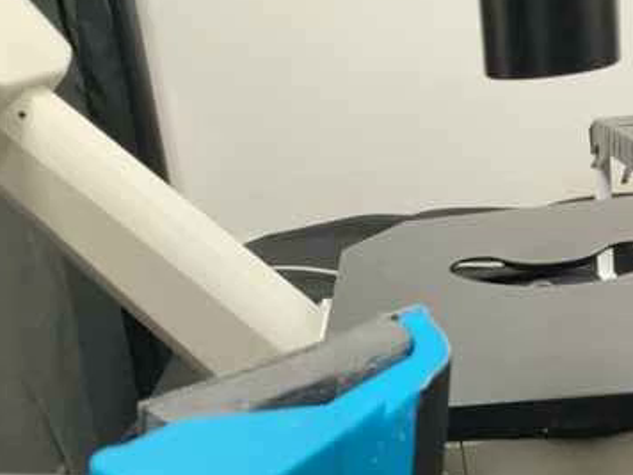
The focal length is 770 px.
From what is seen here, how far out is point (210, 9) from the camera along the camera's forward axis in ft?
3.37

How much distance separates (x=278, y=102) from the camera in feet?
3.44

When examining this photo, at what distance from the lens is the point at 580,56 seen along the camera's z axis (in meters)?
0.26

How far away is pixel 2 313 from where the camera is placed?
0.92 m

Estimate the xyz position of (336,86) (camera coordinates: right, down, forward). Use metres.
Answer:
(0.027, -0.201, 1.023)

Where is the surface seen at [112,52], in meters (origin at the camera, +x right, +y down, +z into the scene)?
(-0.269, -0.245, 1.035)

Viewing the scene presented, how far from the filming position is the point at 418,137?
40.18 inches

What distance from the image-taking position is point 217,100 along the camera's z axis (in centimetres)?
106.4

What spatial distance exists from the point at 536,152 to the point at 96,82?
23.13 inches

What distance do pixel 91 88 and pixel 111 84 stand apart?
28mm

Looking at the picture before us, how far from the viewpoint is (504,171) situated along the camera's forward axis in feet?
3.32

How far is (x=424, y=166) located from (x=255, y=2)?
30.8 cm

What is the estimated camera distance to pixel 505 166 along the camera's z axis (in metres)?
1.01

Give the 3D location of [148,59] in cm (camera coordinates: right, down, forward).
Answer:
(-22.9, -24.4, 106.7)

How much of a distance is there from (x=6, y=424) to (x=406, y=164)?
23.04 inches

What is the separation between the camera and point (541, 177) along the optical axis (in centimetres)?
100.7

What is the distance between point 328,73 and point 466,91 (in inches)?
7.17
